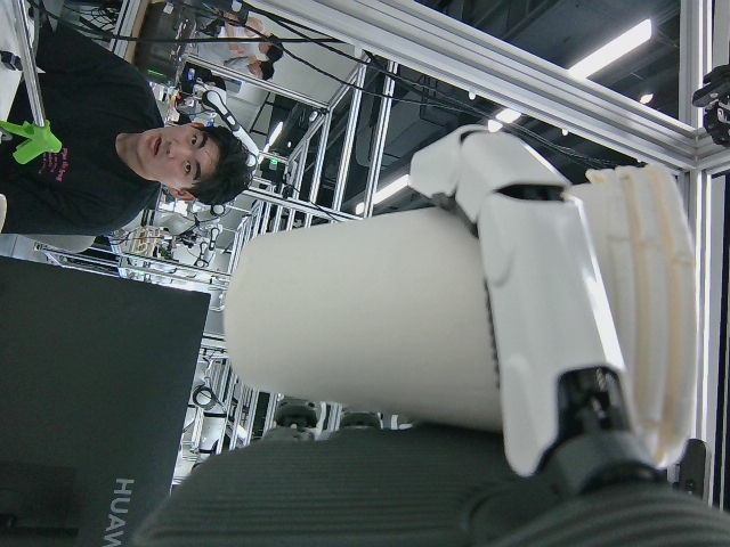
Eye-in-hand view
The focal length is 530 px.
(1) How far is the spot at pixel (76, 366) from me, looking through this camera?
Solution: 564 mm.
(2) Estimate depth: the white cup seen at (366, 318).
Solution: 114 mm.
(3) Is the spot at pixel (24, 421) farther from the camera than the person seen at (103, 160), or is it the other way around?
Solution: The person seen at (103, 160).
(4) I want the one farther from the camera, the spot at pixel (25, 267) or the spot at pixel (529, 364).
Solution: The spot at pixel (25, 267).
(5) Find the distance between the spot at pixel (71, 285) and the camera.
Solution: 572 mm.
